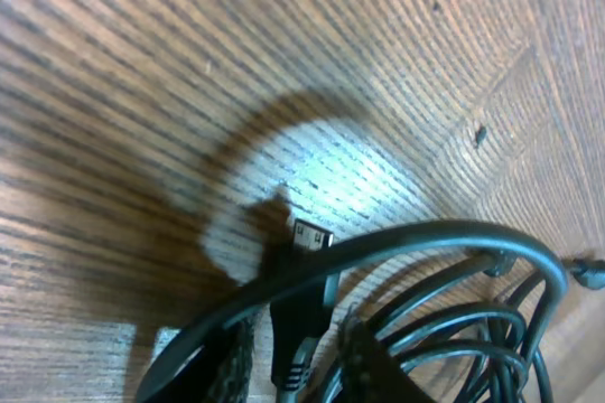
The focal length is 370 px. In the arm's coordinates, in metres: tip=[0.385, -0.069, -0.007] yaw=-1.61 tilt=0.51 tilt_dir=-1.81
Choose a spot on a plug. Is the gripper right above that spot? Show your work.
Plug: at (301, 312)
Spot straight below the gripper: (295, 331)
Gap right in the image ≈ -0.002 m
Gap up in the image ≈ 0.014 m
Image right, in the arm's axes = (cos(yaw), sin(yaw)) = (cos(-1.61), sin(-1.61)) = (-0.039, -0.999)
Image up, in the arm's axes = (-sin(yaw), cos(yaw)) = (0.999, -0.039)
Move = gap right × image right + gap up × image up = -0.002 × (-0.039, -0.999) + 0.014 × (0.999, -0.039) = (0.014, 0.001) m
Goal = tip + move = (0.385, -0.069) + (0.014, 0.001) = (0.399, -0.068) m
Distance to move = √(0.014² + 0.001²) = 0.014 m
Lined up (within 0.02 m)? 0.014 < 0.02, so yes
